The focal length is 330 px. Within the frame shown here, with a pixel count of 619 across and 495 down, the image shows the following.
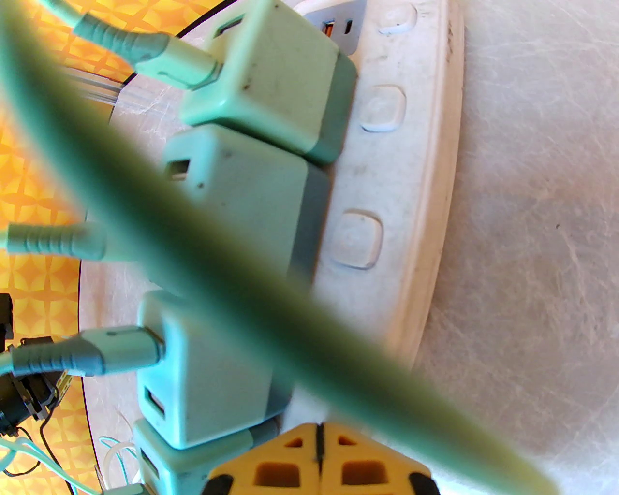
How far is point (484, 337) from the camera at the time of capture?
0.308ft

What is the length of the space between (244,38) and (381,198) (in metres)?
0.056

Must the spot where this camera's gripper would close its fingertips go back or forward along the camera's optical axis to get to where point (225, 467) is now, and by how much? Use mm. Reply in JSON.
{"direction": "back", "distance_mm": 27}

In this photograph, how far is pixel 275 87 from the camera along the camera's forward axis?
0.069 metres

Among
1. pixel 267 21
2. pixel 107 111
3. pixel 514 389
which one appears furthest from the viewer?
pixel 107 111

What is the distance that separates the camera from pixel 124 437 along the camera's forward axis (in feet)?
0.926

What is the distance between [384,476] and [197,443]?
0.049m

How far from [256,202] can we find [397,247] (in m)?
0.038

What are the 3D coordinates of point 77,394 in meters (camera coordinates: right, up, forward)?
(-0.433, -0.238, 0.436)

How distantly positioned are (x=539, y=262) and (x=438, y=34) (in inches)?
3.15

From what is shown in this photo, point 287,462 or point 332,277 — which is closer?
point 287,462

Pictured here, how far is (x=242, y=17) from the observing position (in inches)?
2.53

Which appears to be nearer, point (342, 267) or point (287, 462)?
point (287, 462)

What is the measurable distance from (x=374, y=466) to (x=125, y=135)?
0.407 m

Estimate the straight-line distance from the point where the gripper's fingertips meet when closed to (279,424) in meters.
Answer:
0.015

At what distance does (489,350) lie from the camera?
0.304ft

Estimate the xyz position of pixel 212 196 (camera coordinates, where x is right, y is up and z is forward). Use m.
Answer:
(-0.021, 0.014, 0.065)

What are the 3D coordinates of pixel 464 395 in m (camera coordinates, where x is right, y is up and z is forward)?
(0.052, -0.044, 0.095)

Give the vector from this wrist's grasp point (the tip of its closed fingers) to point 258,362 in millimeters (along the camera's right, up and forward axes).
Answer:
(-16, 24, -9)

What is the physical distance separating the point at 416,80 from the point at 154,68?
0.072 m

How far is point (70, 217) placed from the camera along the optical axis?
1.374 ft

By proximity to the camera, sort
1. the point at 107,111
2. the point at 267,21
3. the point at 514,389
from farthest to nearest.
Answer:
the point at 107,111
the point at 514,389
the point at 267,21

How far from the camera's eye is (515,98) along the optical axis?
0.088 metres

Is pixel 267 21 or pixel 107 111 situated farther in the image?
pixel 107 111

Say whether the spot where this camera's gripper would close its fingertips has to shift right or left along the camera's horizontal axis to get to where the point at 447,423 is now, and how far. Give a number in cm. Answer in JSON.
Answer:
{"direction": "right", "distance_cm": 4.5}

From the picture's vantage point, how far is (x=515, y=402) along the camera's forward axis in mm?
84

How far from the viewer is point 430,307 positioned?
4.18 inches
